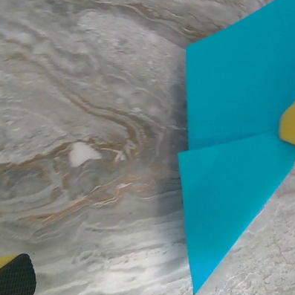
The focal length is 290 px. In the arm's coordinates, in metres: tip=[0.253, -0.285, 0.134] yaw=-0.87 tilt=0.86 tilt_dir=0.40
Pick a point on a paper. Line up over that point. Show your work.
Paper: pixel (240, 117)
Spot straight below the gripper: (119, 272)
Gap right in the picture ≈ 0.066 m
Gap up in the picture ≈ 0.096 m
Picture right, in the arm's axes = (cos(yaw), sin(yaw)) = (cos(-0.87), sin(-0.87)) = (0.645, -0.764)
Picture up, in the arm's axes = (-sin(yaw), cos(yaw)) = (0.764, 0.645)
Move = gap right × picture right + gap up × picture up = 0.066 × (0.645, -0.764) + 0.096 × (0.764, 0.645) = (0.116, 0.011) m
New position = tip + move = (0.253, -0.285) + (0.116, 0.011) = (0.369, -0.274) m
Length of the move = √(0.116² + 0.011²) = 0.117 m
Lined up before the move (within 0.02 m)? 0.117 ≥ 0.02, so no
